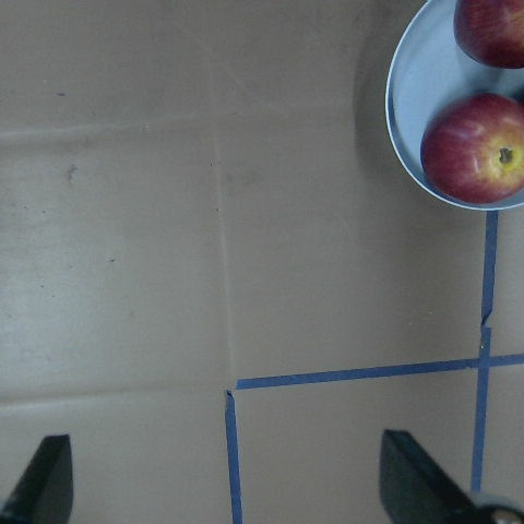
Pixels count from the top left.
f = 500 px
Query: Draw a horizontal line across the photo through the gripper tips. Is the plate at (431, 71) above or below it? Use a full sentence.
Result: The plate at (431, 71) appears above the gripper tips in the photo.
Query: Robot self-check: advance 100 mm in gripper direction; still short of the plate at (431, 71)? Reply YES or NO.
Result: YES
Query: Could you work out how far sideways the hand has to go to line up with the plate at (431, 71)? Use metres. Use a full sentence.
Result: To line the gripper up with the plate at (431, 71), it needs to move 0.181 m right.
